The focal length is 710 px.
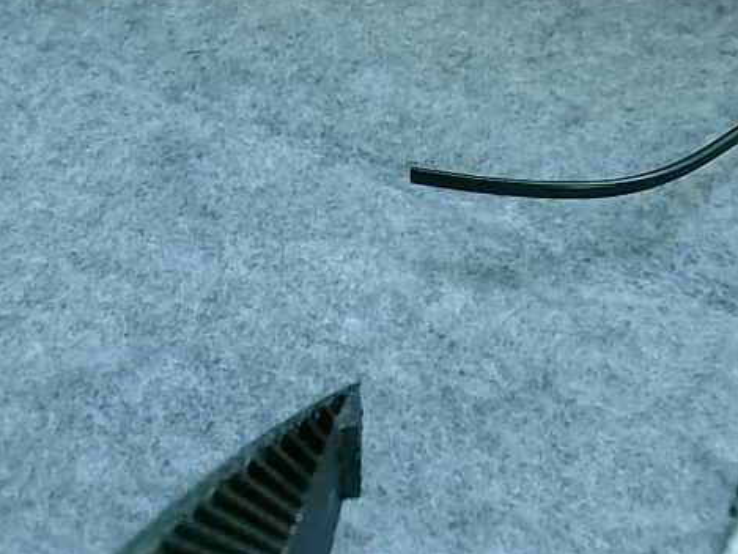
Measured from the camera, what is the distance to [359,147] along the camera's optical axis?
0.841 feet

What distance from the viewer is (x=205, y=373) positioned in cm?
21.7

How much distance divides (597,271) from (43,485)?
17.8cm

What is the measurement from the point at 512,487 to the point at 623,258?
0.08m

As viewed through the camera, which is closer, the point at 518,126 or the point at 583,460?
the point at 583,460

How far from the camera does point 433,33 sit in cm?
28.3

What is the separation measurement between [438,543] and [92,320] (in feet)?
0.43

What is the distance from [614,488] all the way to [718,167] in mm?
118

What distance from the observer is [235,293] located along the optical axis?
230mm

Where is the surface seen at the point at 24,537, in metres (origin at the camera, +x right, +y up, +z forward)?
(-0.095, -0.072, 0.198)

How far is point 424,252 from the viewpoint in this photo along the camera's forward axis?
0.757 feet

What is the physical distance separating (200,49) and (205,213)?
8.6cm

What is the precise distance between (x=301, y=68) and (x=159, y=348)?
125 millimetres

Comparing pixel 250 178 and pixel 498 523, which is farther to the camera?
pixel 250 178

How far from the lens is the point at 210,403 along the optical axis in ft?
0.69

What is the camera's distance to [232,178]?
0.26m

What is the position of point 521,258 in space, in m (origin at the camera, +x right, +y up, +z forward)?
(0.049, 0.006, 0.228)

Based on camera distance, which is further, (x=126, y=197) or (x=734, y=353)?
(x=126, y=197)

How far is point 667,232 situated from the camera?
0.23 metres

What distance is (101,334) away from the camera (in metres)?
0.23

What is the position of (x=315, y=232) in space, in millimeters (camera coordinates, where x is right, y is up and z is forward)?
(-18, 15, 239)
